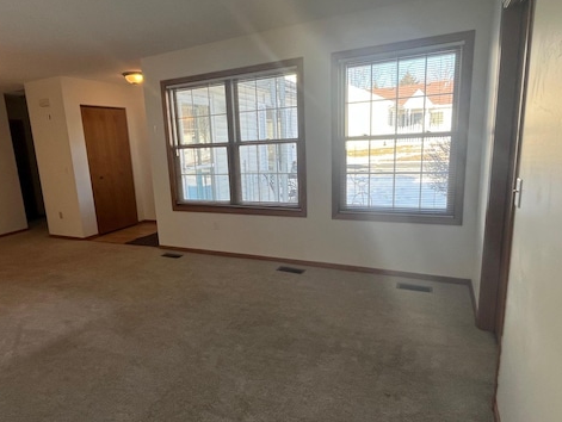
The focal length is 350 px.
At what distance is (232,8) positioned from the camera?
2.97 metres

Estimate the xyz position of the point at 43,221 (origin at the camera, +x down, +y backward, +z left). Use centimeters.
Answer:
(21, -703, 505)

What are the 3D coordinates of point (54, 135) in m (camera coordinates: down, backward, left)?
(-1.16, -5.10, 3.49)

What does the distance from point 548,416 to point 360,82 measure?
118 inches

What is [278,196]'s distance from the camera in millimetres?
4065

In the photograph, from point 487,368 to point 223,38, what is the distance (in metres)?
3.74

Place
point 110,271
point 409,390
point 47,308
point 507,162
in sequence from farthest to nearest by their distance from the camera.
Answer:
1. point 110,271
2. point 47,308
3. point 507,162
4. point 409,390

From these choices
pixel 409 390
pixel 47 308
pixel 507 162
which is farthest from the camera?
pixel 47 308

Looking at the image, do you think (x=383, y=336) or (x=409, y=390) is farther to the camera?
(x=383, y=336)

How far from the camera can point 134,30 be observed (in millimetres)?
3251

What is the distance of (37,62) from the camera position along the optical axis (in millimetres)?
4001

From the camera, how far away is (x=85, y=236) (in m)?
5.38

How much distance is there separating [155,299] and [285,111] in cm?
235

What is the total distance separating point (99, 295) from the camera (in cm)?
330

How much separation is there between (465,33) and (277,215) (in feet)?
7.78

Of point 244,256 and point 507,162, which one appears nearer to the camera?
point 507,162

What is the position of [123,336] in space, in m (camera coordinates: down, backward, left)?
(0.95, -2.56, 1.20)

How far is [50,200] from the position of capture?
217 inches

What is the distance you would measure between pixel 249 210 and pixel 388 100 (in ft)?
6.13

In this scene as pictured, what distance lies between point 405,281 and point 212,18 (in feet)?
10.0

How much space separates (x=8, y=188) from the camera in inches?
233

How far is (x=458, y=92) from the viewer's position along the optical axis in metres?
3.15

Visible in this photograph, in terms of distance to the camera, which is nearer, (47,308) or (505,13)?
(505,13)
